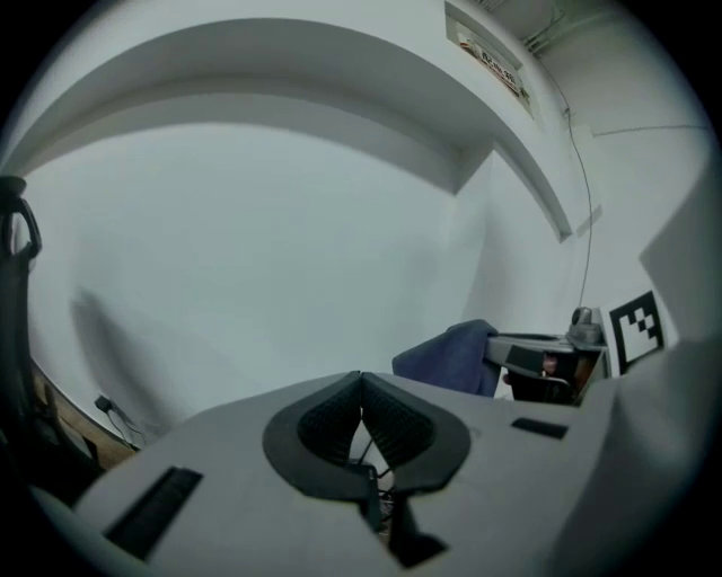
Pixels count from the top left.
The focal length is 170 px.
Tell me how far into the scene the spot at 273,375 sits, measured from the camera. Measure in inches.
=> ~14.3 in.
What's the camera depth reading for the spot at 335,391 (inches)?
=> ~3.2 in.
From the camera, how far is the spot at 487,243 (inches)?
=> ~12.5 in.
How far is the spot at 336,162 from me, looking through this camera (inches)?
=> ~11.9 in.
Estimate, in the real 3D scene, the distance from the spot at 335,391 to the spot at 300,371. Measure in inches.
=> ~14.3 in.
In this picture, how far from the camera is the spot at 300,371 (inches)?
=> ~15.0 in.
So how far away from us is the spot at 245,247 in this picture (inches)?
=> ~11.4 in.
